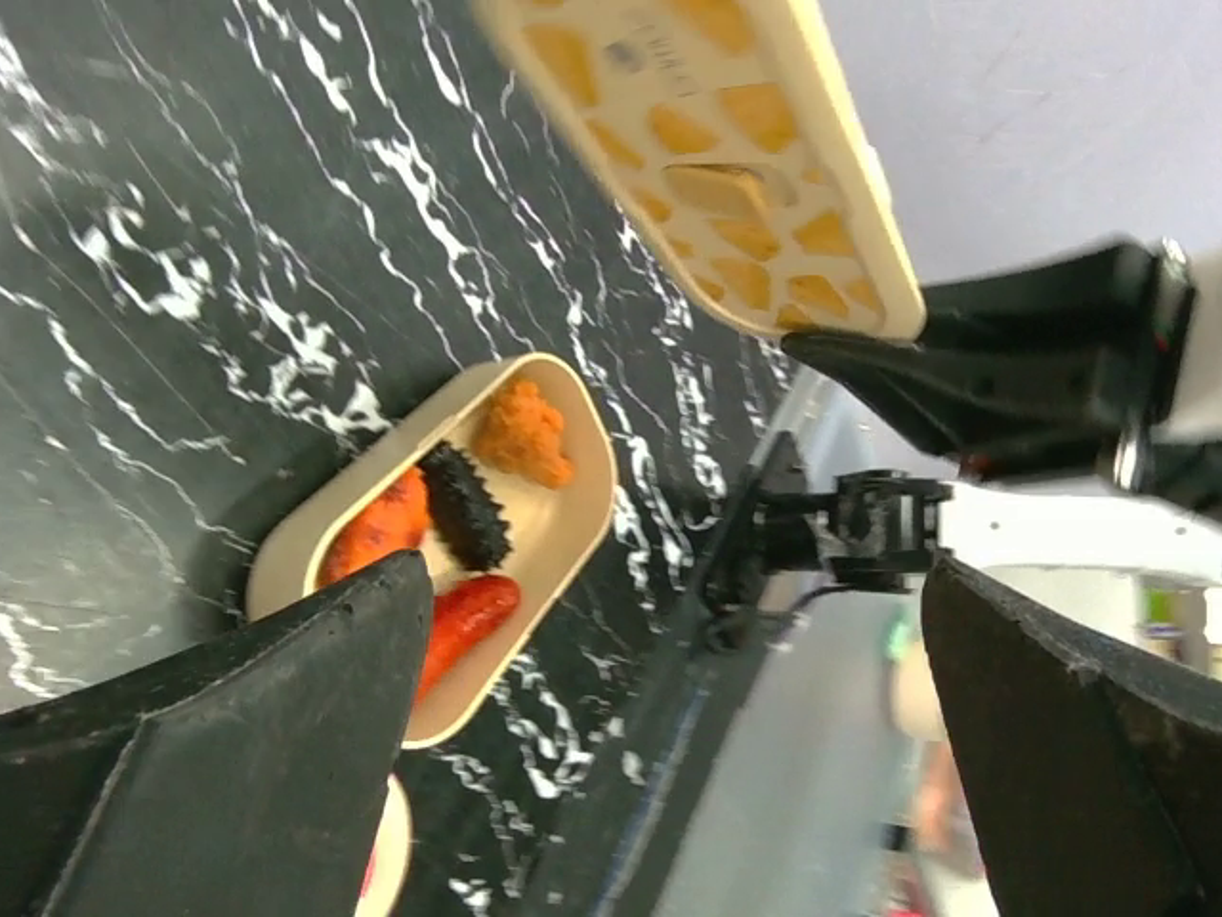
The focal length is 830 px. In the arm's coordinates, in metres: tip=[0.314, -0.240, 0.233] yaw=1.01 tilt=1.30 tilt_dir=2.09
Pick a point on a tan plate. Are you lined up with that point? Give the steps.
Tan plate: pixel (692, 86)
Going straight down, the gripper lands at: (75, 567)
Offset right in the picture ~ 0.052 m
Offset up in the picture ~ 0.130 m
Picture right, in the arm's axes = (cos(yaw), sin(yaw)) = (cos(1.01), sin(1.01)) = (0.532, 0.847)
Picture up, in the arm's axes = (-sin(yaw), cos(yaw)) = (-0.847, 0.532)
Move = offset right * picture right + offset up * picture up = 0.052 * (0.532, 0.847) + 0.130 * (-0.847, 0.532) = (-0.082, 0.113) m
Target = tip + move = (0.314, -0.240) + (-0.082, 0.113) = (0.232, -0.127) m
Length of the move = sqrt((-0.082)**2 + 0.113**2) = 0.140 m
Lined up (within 0.02 m)? 0.140 >= 0.02, so no
